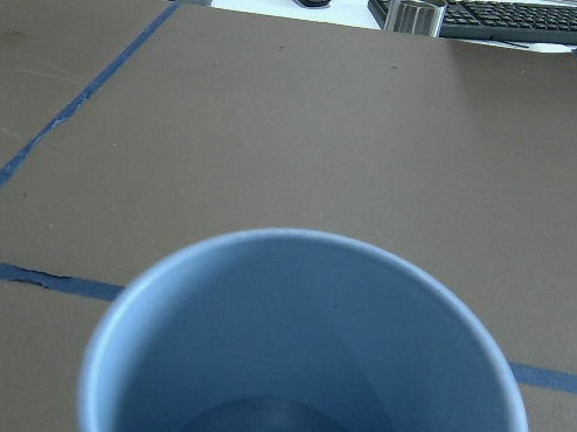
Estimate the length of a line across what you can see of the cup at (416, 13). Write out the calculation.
Real size ≈ 5.6 cm
Edge pixels: (389, 9), (443, 18)
Size in the image = √((443 - 389)² + (18 - 9)²) = 55 px
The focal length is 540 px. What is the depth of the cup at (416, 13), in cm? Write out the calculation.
Distance = focal length × real size / size in the image = 540 × 5.6 / 55 = 55.0 cm
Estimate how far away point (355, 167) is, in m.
0.347
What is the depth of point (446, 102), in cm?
42.9
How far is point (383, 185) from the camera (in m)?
0.335
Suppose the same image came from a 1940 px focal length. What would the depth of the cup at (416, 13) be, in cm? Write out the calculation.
Distance = focal length × real size / size in the image = 1940 × 5.6 / 55 = 197.5 cm
